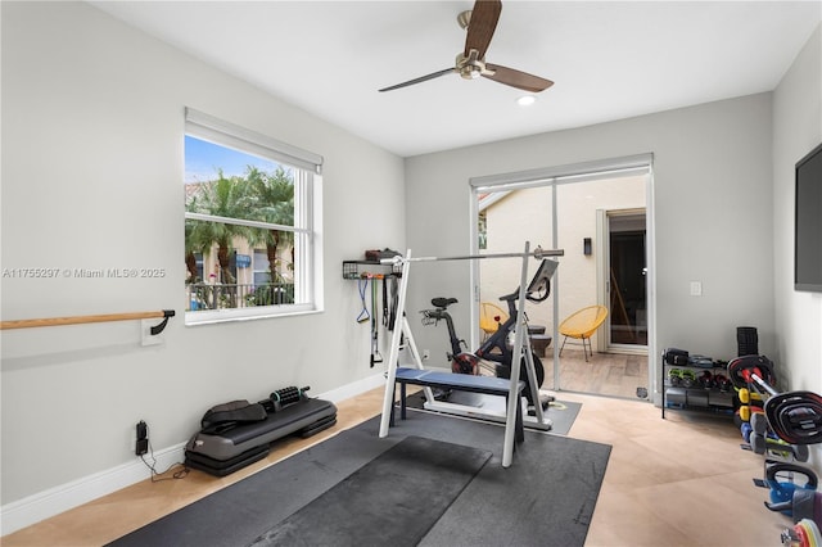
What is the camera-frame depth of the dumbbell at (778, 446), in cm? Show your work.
Edges: (749, 441), (808, 457)
Real size across the line of sight ≈ 36.9 cm
Size in the image = √((808 − 749)² + (457 − 441)²) = 61 px
Focal length ≈ 410 px
Distance from the camera = focal length × real size / size in the image = 410 × 36.9 / 61 = 248.0 cm
